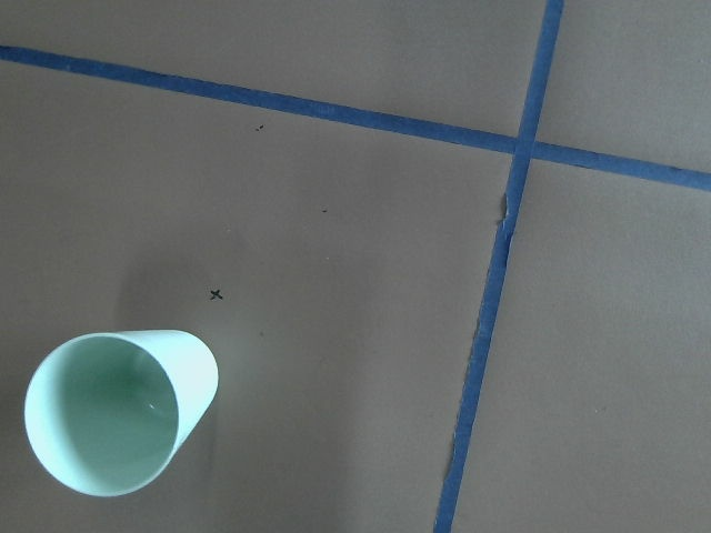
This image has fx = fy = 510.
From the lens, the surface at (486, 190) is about 306 millimetres away.
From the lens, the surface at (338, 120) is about 311 millimetres away.
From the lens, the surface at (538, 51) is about 303 millimetres away.
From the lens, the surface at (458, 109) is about 306 millimetres away.
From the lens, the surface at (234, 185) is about 316 millimetres away.
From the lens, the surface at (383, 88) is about 309 millimetres away.
